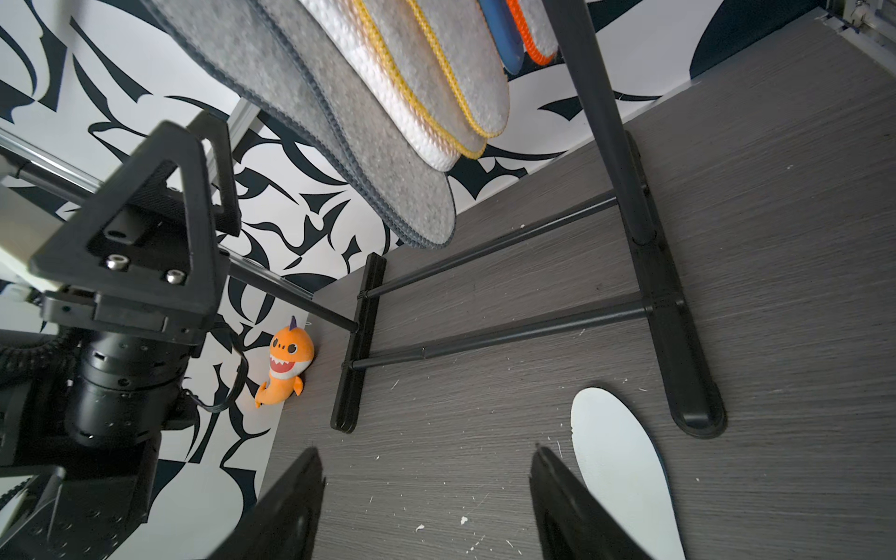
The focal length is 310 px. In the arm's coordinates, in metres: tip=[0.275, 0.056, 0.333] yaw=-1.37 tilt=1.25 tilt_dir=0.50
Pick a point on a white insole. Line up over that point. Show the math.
White insole: pixel (620, 467)
Spot straight below the gripper: (665, 523)
Error right in the image ≈ -0.021 m
Error up in the image ≈ 0.042 m
Image right, in the arm's axes = (cos(yaw), sin(yaw)) = (cos(-1.37), sin(-1.37)) = (0.199, -0.980)
Image up, in the arm's axes = (-sin(yaw), cos(yaw)) = (0.980, 0.199)
Move = error right × image right + error up × image up = -0.021 × (0.199, -0.980) + 0.042 × (0.980, 0.199) = (0.037, 0.029) m
Goal = tip + move = (0.275, 0.056) + (0.037, 0.029) = (0.312, 0.085) m
Distance to move = √(0.037² + 0.029²) = 0.047 m
Lined up already (within 0.02 m)? 0.047 ≥ 0.02, so no
